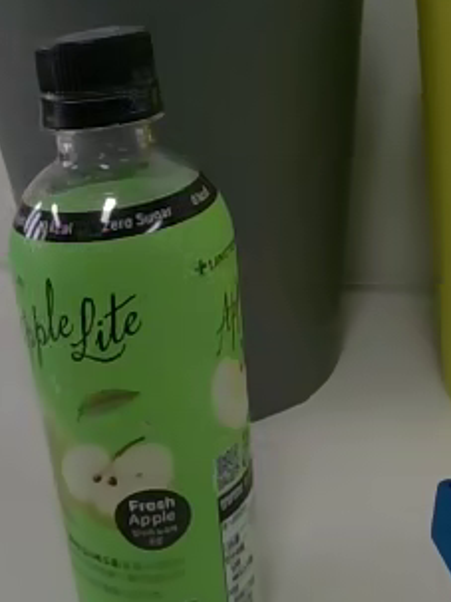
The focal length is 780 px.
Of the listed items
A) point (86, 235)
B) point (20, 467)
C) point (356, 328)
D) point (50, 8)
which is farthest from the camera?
point (356, 328)

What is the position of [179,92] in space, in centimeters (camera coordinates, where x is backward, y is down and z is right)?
(-31.2, -8.4, -1.9)

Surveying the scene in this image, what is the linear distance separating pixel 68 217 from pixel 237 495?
10.0cm

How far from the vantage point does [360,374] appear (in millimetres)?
437

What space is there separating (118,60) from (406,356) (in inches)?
12.25

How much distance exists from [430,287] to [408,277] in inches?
0.61

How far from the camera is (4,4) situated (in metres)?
0.304

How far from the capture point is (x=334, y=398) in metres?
0.418

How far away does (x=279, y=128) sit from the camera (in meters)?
0.335

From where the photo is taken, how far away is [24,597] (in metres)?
0.302

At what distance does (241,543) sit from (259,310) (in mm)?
150

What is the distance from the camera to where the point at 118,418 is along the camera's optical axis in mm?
205

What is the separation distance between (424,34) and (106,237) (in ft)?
0.678

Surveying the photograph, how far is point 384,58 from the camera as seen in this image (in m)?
0.463

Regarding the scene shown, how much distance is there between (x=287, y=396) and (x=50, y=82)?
257 mm

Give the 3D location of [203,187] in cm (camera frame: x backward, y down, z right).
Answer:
(-20.3, -3.0, -0.6)

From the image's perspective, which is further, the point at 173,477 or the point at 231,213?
the point at 231,213

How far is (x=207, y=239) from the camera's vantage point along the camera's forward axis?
19.7cm

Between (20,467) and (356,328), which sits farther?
(356,328)

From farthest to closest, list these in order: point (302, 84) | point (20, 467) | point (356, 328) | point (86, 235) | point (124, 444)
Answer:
1. point (356, 328)
2. point (20, 467)
3. point (302, 84)
4. point (124, 444)
5. point (86, 235)

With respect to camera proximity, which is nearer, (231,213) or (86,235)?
(86,235)

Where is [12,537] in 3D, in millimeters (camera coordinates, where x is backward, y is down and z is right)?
(-334, 103, -93)

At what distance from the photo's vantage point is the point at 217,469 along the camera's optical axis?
0.223 meters
